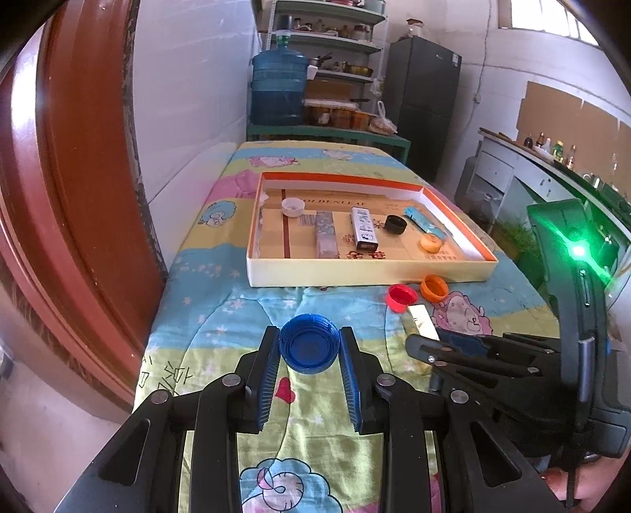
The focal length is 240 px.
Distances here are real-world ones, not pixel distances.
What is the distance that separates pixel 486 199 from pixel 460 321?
1.61 metres

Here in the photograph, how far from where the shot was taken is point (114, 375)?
0.16 m

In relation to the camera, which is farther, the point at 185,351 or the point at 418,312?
the point at 418,312

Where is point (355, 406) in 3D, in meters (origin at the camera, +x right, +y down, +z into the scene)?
(0.015, 0.045, 0.071)

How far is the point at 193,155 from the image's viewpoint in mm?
285

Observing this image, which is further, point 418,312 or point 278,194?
point 278,194

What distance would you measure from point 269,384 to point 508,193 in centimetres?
159.4

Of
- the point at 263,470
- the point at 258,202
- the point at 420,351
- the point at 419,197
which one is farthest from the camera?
the point at 419,197

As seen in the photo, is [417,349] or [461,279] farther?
[461,279]

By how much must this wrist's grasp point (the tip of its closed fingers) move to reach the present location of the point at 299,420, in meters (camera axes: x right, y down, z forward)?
(-0.007, 0.062, 0.006)

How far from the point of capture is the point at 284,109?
37.19 inches

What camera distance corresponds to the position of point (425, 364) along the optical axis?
166mm

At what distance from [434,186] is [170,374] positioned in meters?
2.64

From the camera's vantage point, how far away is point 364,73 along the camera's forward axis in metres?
1.58

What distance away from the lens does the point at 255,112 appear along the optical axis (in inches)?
36.98

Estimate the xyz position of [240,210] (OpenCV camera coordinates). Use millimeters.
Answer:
(-100, -84, 326)

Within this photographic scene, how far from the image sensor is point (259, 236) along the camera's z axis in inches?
10.91

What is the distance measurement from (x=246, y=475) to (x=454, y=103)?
2.67 metres

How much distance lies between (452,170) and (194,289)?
8.453 ft

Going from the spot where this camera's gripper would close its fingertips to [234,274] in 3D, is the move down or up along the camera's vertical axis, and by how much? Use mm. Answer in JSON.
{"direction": "up", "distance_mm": 31}

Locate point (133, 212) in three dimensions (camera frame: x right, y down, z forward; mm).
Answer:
(-146, -48, 156)

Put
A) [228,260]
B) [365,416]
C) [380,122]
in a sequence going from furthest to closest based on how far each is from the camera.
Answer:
1. [380,122]
2. [228,260]
3. [365,416]

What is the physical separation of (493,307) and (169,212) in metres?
0.39

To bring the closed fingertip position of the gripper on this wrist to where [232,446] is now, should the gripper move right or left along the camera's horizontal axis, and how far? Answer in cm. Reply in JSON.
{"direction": "left", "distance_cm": 2.1}

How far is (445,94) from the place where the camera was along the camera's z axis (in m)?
1.55

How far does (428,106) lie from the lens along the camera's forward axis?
1.65 meters

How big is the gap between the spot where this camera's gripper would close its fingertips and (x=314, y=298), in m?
0.09
